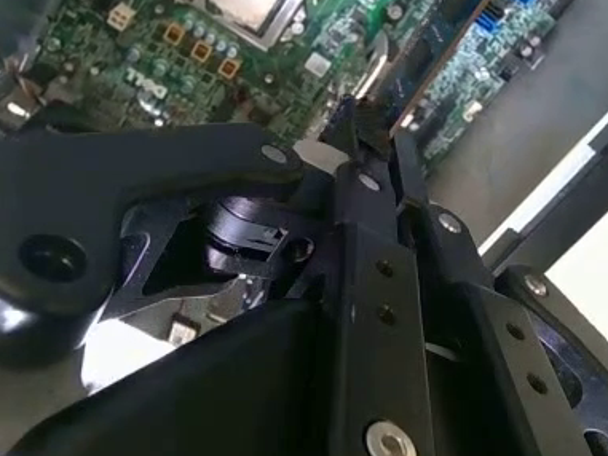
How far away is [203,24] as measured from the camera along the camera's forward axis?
0.37 metres

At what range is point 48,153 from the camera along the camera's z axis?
8.4cm

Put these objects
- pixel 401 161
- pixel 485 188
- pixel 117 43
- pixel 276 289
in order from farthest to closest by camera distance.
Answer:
pixel 117 43, pixel 485 188, pixel 401 161, pixel 276 289

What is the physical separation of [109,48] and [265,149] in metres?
0.31

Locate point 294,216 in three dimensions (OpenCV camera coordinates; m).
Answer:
(-0.002, -0.002, 0.110)

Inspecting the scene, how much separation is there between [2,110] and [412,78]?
0.28 meters

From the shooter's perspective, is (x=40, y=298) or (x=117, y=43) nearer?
(x=40, y=298)

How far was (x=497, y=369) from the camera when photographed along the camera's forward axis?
3.22 inches

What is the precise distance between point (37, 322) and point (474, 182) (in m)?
0.31

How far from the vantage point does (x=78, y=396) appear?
7.1 cm

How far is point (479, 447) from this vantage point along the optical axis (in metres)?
0.08

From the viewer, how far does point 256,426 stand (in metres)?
0.07

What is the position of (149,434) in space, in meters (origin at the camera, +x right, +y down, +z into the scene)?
(-0.015, 0.020, 0.064)

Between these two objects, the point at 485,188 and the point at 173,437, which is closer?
the point at 173,437

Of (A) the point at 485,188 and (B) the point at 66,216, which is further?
(A) the point at 485,188

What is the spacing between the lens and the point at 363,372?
0.238 feet

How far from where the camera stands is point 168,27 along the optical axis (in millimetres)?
363

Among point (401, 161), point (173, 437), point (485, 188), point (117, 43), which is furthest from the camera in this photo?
point (117, 43)

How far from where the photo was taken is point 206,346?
0.08 meters

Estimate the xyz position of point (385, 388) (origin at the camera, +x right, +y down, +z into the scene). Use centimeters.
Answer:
(0.9, 1.8, 7.2)

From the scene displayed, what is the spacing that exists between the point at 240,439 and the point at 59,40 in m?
0.37

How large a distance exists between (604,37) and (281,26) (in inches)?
6.94

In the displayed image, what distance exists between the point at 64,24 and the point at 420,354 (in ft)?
1.19
